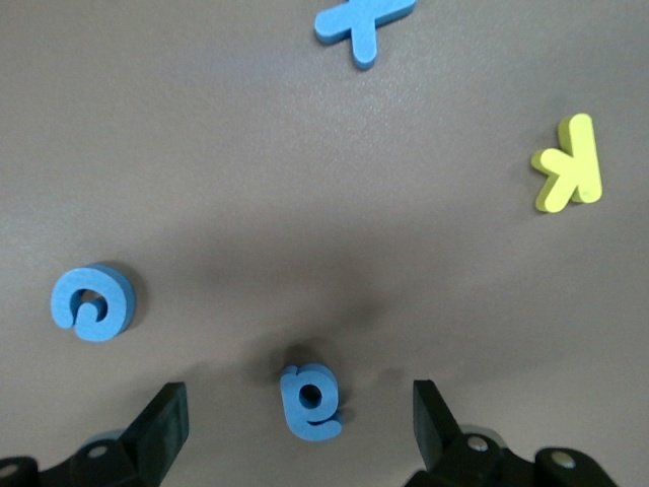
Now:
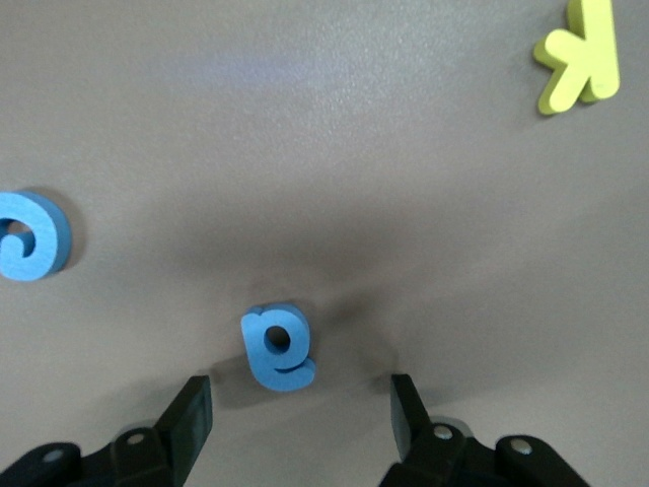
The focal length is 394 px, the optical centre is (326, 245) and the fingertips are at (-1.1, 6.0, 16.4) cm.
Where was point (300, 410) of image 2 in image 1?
[327, 456]
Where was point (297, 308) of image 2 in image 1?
[328, 368]
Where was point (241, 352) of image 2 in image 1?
[279, 408]
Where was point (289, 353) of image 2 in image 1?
[320, 407]
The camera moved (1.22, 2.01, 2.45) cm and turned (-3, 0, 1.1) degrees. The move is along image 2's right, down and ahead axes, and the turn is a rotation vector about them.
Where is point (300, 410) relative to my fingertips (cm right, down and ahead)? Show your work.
In image 1: (327, 456)
Lens distortion: small
Corrected for the turn = (327, 456) rotated by (3, 0, -1.1) degrees = (331, 430)
Parallax in x = 331 − 300 = 31 px
Pixels from centre = 331 − 326 = 5 px
Depth = (focal length × move right − pixels from centre × move ahead) / parallax = (394 × 1.22 − 5 × 2.45) / 31 = (480.68 − 12.25) / 31 = 468.43 / 31 = 15.1 cm
Right of the camera = (x − centre x) × depth / focal length = (300 − 326) × 15.1 / 394 = -1.0 cm
Down from the camera = (y − centre y) × depth / focal length = (410 − 245) × 15.1 / 394 = 6.3 cm
From the fingertips = (right, down, depth) − fingertips = (-1.0, 6.3, 15.1) − (-1.1, 6.0, 16.4) = (0.1, 0.3, -1.3) cm
Between the fingers? yes
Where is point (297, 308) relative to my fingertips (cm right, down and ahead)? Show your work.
In image 1: (328, 368)
Lens distortion: small
Corrected for the turn = (328, 368) rotated by (3, 0, -1.1) degrees = (330, 346)
Parallax in y = 346 − 308 = 38 px
Pixels from centre = 346 − 245 = 101 px
Depth = (focal length × move down − pixels from centre × move ahead) / parallax = (394 × 2.01 − 101 × 2.45) / 38 = (791.94 − 247.45) / 38 = 544.49 / 38 = 14.3 cm
Right of the camera = (x − centre x) × depth / focal length = (297 − 326) × 14.3 / 394 = -1.1 cm
Down from the camera = (y − centre y) × depth / focal length = (308 − 245) × 14.3 / 394 = 2.3 cm
From the fingertips = (right, down, depth) − fingertips = (-1.1, 2.3, 14.3) − (-1.1, 6.0, 16.4) = (0.0, -3.7, -2.1) cm
Between the fingers? no
